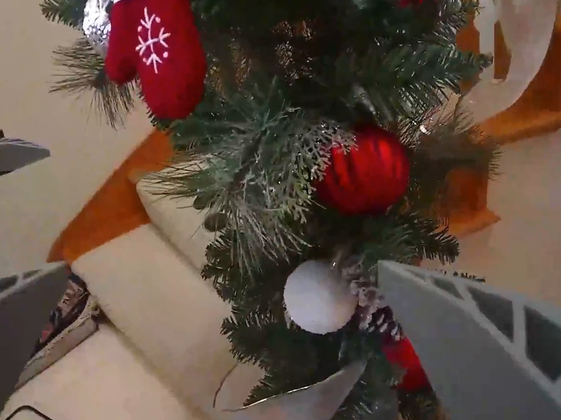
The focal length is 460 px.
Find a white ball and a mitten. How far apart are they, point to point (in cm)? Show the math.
White ball: at (317, 297), depth: about 41.2 cm
Mitten: at (153, 33), depth: about 28.7 cm
Offset in the image plane: about 24.5 cm
Depth offset = 41.2 - 28.7 = 12.5 cm
Distance = sqrt(offset in the image plane^2 + depth offset^2) = sqrt(24.5^2 + 12.5^2) = 27.5 cm
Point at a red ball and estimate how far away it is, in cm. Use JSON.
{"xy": [363, 180], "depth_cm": 33.9}
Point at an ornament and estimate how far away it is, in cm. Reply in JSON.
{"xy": [94, 23], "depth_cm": 40.4}
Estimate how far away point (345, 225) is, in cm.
37.3
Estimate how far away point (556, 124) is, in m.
0.866
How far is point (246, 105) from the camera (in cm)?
34.0
